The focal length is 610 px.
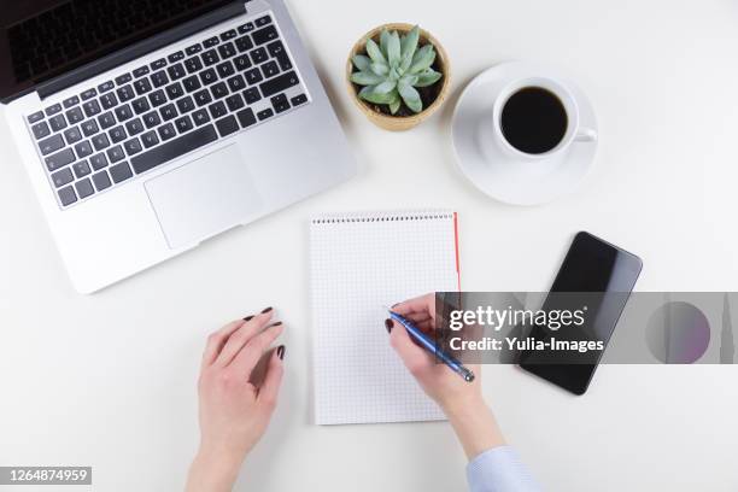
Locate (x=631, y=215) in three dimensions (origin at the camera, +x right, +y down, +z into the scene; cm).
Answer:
(38, -4, 88)

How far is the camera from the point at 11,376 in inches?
34.9

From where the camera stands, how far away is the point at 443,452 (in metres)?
0.86

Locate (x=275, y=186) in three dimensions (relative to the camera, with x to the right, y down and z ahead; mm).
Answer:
(-131, -84, 861)

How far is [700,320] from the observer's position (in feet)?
2.86

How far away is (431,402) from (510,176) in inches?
13.1

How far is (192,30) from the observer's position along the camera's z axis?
0.86 metres

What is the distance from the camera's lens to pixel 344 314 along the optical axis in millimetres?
874

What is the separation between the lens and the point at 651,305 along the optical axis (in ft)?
2.87

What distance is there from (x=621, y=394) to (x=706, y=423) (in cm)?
12

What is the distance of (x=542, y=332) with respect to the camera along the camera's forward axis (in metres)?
0.86

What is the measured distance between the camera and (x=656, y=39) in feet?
2.93

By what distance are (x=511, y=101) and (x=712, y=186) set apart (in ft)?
1.09

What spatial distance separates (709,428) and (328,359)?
54 cm

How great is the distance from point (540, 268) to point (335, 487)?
42 centimetres

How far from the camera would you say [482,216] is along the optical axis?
2.89 feet

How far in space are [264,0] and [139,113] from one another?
0.78ft

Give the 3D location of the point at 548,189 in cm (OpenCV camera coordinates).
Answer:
(25, -8, 85)
